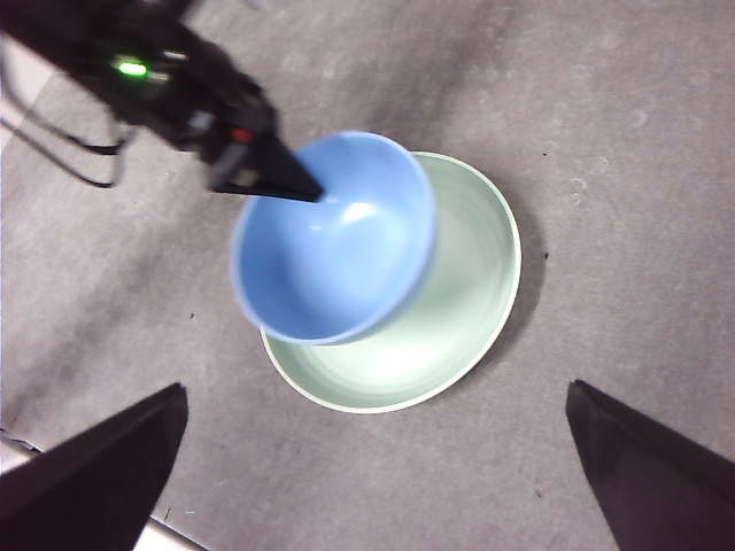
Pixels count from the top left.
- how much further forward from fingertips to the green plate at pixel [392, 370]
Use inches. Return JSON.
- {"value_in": 8.0}
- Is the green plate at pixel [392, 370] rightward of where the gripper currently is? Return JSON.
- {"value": true}
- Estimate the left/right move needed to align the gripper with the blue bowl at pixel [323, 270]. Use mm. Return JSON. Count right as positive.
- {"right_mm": -39}
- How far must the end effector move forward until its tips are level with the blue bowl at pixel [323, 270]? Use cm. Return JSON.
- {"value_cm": 24.5}
